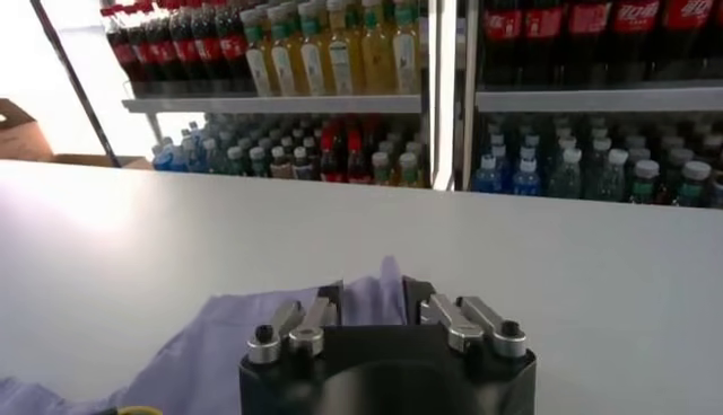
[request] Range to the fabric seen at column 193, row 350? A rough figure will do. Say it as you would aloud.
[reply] twenty-one centimetres
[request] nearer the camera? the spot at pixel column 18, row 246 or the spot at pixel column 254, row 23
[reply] the spot at pixel column 18, row 246
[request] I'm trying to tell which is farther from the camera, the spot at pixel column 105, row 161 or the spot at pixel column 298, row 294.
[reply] the spot at pixel column 105, row 161
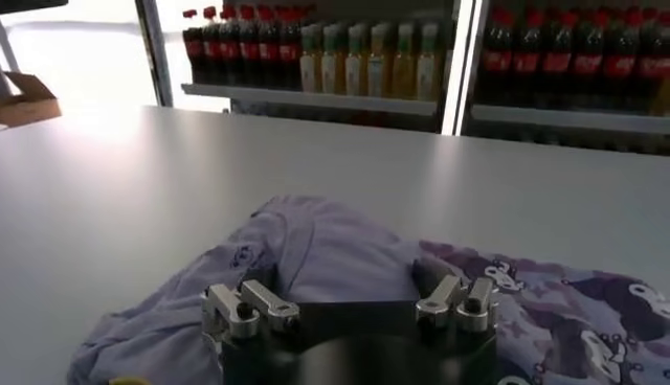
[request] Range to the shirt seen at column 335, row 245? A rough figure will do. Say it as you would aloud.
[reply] twenty-seven centimetres
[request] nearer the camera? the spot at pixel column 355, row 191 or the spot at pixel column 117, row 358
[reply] the spot at pixel column 117, row 358
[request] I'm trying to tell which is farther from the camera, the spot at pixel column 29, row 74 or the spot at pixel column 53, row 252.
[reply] the spot at pixel column 29, row 74
